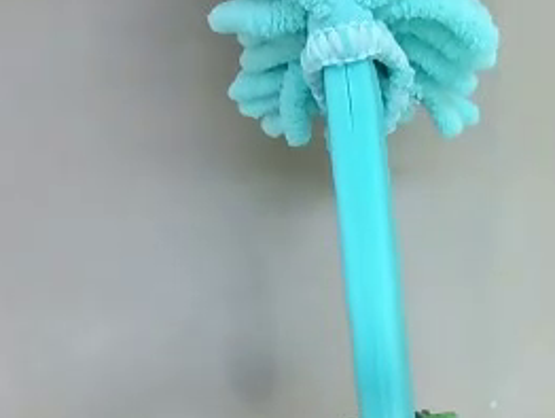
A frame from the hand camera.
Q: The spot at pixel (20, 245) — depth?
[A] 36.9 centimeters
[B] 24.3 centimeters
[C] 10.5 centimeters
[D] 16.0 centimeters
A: [B]
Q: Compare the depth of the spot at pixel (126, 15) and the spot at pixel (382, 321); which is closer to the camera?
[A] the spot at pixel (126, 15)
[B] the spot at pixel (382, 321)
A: [B]
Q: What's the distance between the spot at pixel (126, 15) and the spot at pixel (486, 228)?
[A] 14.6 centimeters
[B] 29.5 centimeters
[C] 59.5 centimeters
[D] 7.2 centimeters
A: [A]
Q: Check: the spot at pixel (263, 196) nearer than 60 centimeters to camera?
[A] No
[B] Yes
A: [B]
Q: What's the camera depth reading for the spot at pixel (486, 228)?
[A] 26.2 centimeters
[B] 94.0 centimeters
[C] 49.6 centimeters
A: [A]
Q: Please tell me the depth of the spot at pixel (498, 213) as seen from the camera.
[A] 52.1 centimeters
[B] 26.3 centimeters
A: [B]
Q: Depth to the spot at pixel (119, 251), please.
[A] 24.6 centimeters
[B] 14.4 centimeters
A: [A]
